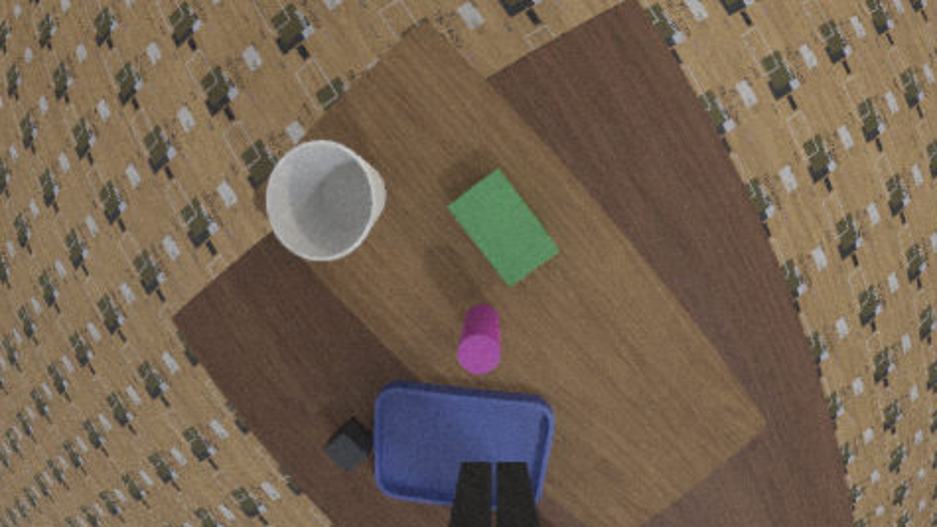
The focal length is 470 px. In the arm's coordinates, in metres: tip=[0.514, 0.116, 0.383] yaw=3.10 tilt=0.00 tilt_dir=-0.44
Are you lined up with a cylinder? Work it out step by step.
Cylinder: at (480, 340)
Where the gripper would land: (495, 269)
Offset right in the image ~ -0.011 m
Offset up in the image ~ -0.039 m
Image right, in the arm's axes = (cos(yaw), sin(yaw)) = (cos(3.10), sin(3.10)) = (-0.999, 0.042)
Image up, in the arm's axes = (-sin(yaw), cos(yaw)) = (-0.042, -0.999)
Move = offset right * image right + offset up * image up = -0.011 * (-0.999, 0.042) + (-0.039) * (-0.042, -0.999) = (0.013, 0.038) m
Target = tip + move = (0.514, 0.116) + (0.013, 0.038) = (0.527, 0.154) m
Length of the move = sqrt(0.013**2 + 0.038**2) = 0.040 m
Lined up (within 0.02 m)? 0.040 >= 0.02, so no
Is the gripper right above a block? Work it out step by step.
Block: at (504, 227)
Where the gripper would land: (495, 269)
Offset right in the image ~ 0.007 m
Offset up in the image ~ 0.041 m
Image right, in the arm's axes = (cos(yaw), sin(yaw)) = (cos(3.10), sin(3.10)) = (-0.999, 0.042)
Image up, in the arm's axes = (-sin(yaw), cos(yaw)) = (-0.042, -0.999)
Move = offset right * image right + offset up * image up = 0.007 * (-0.999, 0.042) + 0.041 * (-0.042, -0.999) = (-0.009, -0.041) m
Target = tip + move = (0.514, 0.116) + (-0.009, -0.041) = (0.505, 0.075) m
Length of the move = sqrt((-0.009)**2 + (-0.041)**2) = 0.042 m
Lined up (within 0.02 m)? 0.042 >= 0.02, so no
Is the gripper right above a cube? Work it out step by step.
Cube: at (350, 445)
Where the gripper would land: (495, 269)
Offset right in the image ~ -0.146 m
Offset up in the image ~ -0.172 m
Image right, in the arm's axes = (cos(yaw), sin(yaw)) = (cos(3.10), sin(3.10)) = (-0.999, 0.042)
Image up, in the arm's axes = (-sin(yaw), cos(yaw)) = (-0.042, -0.999)
Move = offset right * image right + offset up * image up = -0.146 * (-0.999, 0.042) + (-0.172) * (-0.042, -0.999) = (0.153, 0.166) m
Target = tip + move = (0.514, 0.116) + (0.153, 0.166) = (0.667, 0.282) m
Length of the move = sqrt(0.153**2 + 0.166**2) = 0.226 m
Lined up (within 0.02 m)? 0.226 >= 0.02, so no
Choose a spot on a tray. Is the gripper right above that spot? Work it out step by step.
Tray: at (452, 435)
Where the gripper would land: (495, 269)
Offset right in the image ~ -0.045 m
Offset up in the image ~ -0.175 m
Image right, in the arm's axes = (cos(yaw), sin(yaw)) = (cos(3.10), sin(3.10)) = (-0.999, 0.042)
Image up, in the arm's axes = (-sin(yaw), cos(yaw)) = (-0.042, -0.999)
Move = offset right * image right + offset up * image up = -0.045 * (-0.999, 0.042) + (-0.175) * (-0.042, -0.999) = (0.052, 0.173) m
Target = tip + move = (0.514, 0.116) + (0.052, 0.173) = (0.566, 0.289) m
Length of the move = sqrt(0.052**2 + 0.173**2) = 0.181 m
Lined up (within 0.02 m)? 0.181 >= 0.02, so no
